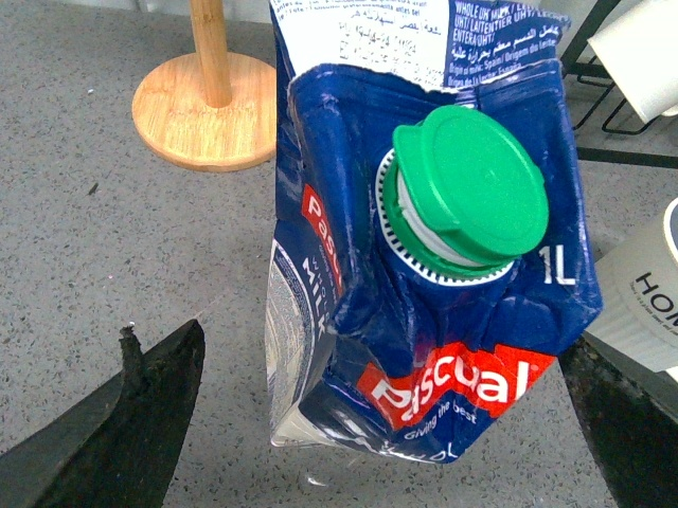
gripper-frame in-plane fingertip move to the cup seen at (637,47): right by 7.9 inches, up by 1.9 inches
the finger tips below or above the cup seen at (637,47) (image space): below
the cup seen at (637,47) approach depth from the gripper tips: 10.0 inches
